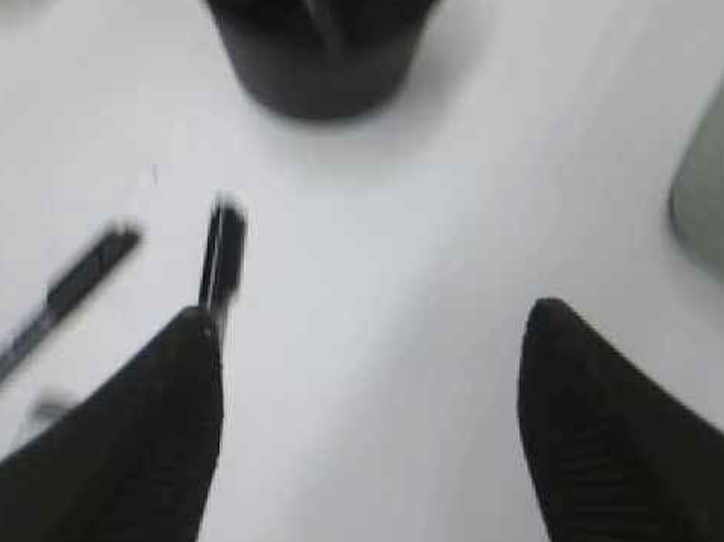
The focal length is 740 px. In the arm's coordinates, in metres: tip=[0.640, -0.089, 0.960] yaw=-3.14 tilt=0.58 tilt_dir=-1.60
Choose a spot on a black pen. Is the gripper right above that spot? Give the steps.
Black pen: at (115, 244)
Spot straight below the gripper: (359, 337)
Gap right in the image ≈ -0.097 m
Gap up in the image ≈ 0.037 m
Image right, in the arm's axes = (cos(yaw), sin(yaw)) = (cos(-3.14), sin(-3.14)) = (-1.000, -0.002)
Image up, in the arm's axes = (-sin(yaw), cos(yaw)) = (0.002, -1.000)
Move = gap right · image right + gap up · image up = -0.097 · (-1.000, -0.002) + 0.037 · (0.002, -1.000) = (0.097, -0.037) m
Goal = tip + move = (0.640, -0.089) + (0.097, -0.037) = (0.737, -0.126) m
Distance to move = √(0.097² + (-0.037)²) = 0.104 m
Lined up (within 0.02 m)? 0.104 ≥ 0.02, so no
